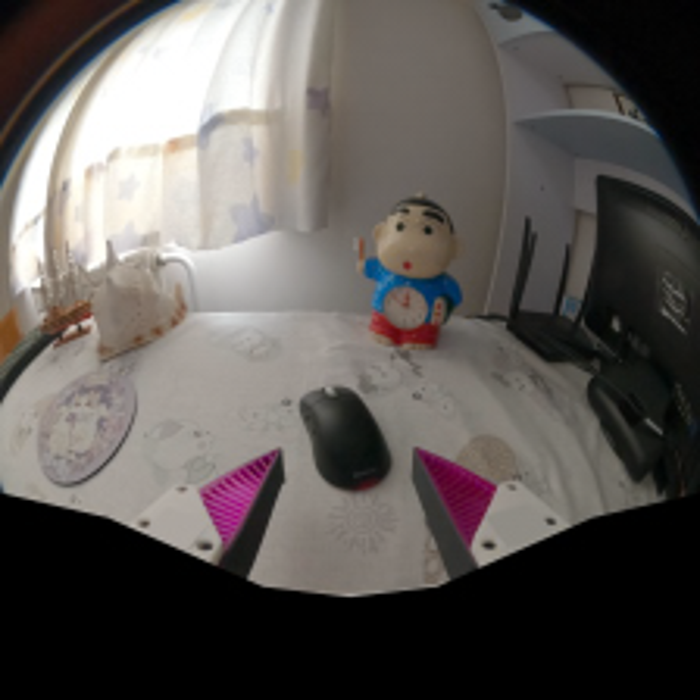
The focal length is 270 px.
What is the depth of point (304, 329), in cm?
44.5
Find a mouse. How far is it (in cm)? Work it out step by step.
Location: (351, 451)
Edge pixels: (314, 447), (377, 428)
Size in the image = √((377 − 314)² + (447 − 428)²) = 66 px
Real size ≈ 5.9 cm
Distance = focal length × real size / size in the image = 270 × 5.9 / 66 = 24.1 cm
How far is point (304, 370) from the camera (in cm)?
35.4
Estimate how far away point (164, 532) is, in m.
0.058
